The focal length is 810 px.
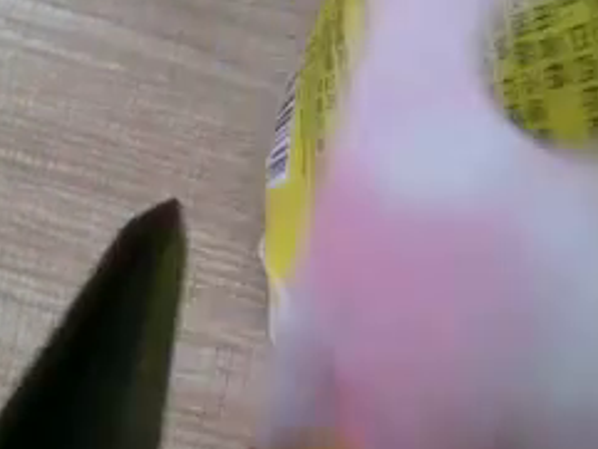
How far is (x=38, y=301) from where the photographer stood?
0.188 m

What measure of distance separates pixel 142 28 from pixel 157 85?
0.043 feet

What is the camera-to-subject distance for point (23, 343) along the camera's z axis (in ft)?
0.619

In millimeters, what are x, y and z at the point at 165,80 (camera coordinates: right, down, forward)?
(-30, -32, 186)

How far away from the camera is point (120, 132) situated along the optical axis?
0.187m

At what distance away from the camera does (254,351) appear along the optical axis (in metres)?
0.186

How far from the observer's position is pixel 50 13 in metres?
0.188

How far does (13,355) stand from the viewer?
189 millimetres

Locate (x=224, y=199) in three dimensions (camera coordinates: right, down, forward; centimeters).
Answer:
(-1.7, -0.5, 18.5)

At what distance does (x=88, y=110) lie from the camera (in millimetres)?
187

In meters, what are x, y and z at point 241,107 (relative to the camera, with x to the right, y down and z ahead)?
(-0.013, -0.026, 0.185)

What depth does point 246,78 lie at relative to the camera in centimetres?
18.5

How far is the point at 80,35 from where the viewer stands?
0.187 metres
